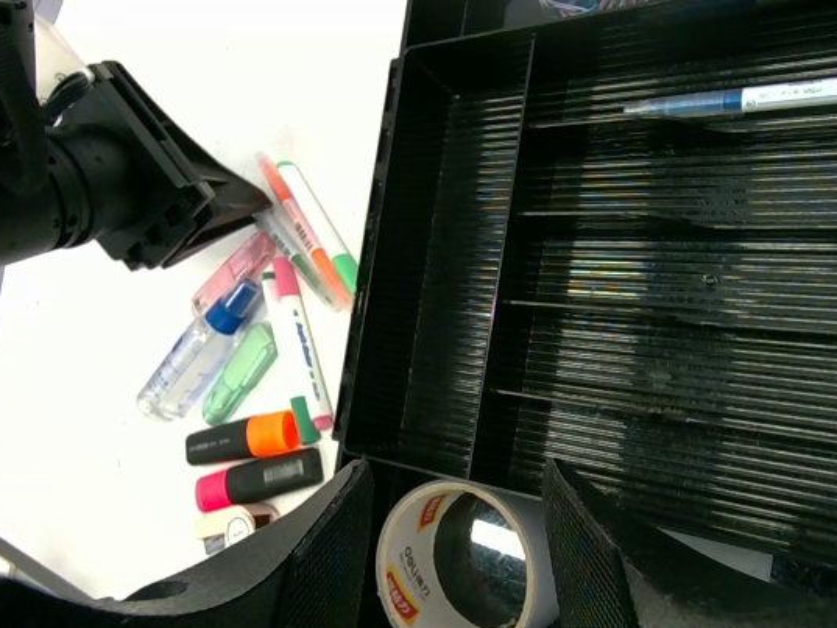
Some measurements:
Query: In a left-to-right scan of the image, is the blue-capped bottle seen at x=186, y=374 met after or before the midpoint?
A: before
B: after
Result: A
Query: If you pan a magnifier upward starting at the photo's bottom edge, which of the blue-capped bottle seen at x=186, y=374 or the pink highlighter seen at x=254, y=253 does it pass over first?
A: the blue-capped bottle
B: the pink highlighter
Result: A
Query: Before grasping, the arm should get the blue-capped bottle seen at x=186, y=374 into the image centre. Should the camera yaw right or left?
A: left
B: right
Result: A
